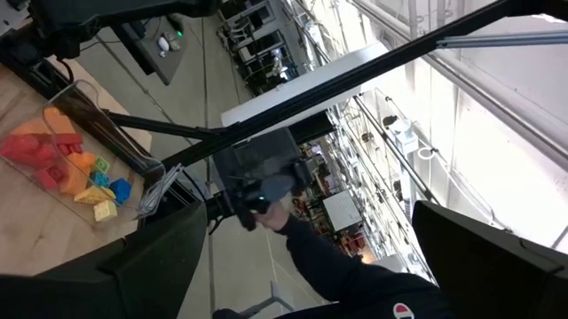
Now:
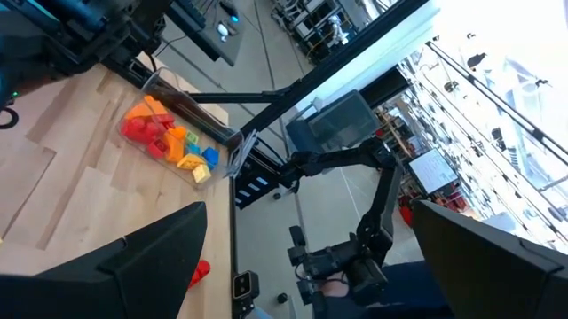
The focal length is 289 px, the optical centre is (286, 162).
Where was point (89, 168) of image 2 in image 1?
out of view
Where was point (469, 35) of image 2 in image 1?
[387, 98]
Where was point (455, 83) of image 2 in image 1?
[371, 135]
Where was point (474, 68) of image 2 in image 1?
[387, 127]
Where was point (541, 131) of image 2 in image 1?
[430, 192]
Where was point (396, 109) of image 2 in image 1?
[318, 147]
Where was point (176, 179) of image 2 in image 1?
[68, 216]
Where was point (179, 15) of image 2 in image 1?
[115, 17]
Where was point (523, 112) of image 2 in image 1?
[418, 173]
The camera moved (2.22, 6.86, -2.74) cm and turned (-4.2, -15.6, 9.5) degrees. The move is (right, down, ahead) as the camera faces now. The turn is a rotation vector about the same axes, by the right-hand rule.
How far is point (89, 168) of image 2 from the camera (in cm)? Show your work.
In image 1: out of view, so can't triangulate
Estimated depth ≈ 47.3 cm
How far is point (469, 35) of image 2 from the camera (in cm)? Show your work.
In image 1: (387, 98)
Lens distortion: small
Without the rotation = (387, 98) rotated by (4.2, 15.6, -9.5) degrees = (474, 38)
Shift in x = 474 - 469 = 5 px, too small to triangulate
Estimated depth ≈ 419.3 cm
